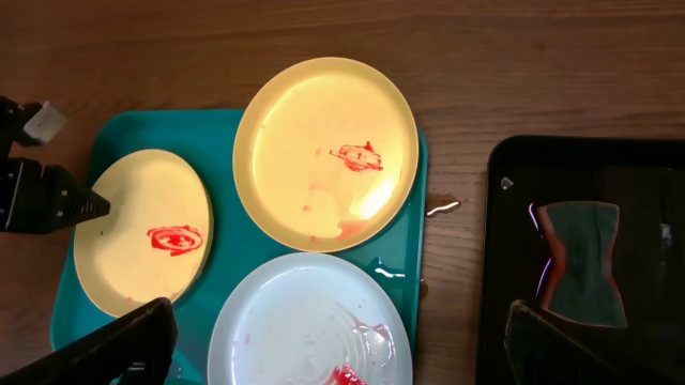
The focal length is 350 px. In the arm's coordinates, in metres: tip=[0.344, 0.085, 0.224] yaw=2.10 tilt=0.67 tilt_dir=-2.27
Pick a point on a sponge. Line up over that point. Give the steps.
Sponge: at (578, 262)
Where the gripper would land: (406, 278)
Offset right in the image ≈ 0.136 m
Offset up in the image ≈ 0.014 m
Image right, in the arm's axes = (cos(yaw), sin(yaw)) = (cos(2.10), sin(2.10)) = (-0.505, 0.863)
Image up, in the arm's axes = (-sin(yaw), cos(yaw)) = (-0.863, -0.505)
Move = offset right * image right + offset up * image up = 0.136 * (-0.505, 0.863) + 0.014 * (-0.863, -0.505) = (-0.081, 0.110) m
New position = tip + move = (0.344, 0.085) + (-0.081, 0.110) = (0.263, 0.195) m
Length of the move = sqrt((-0.081)^2 + 0.110^2) = 0.137 m
Lined up before the move (within 0.02 m)? 0.137 >= 0.02, so no
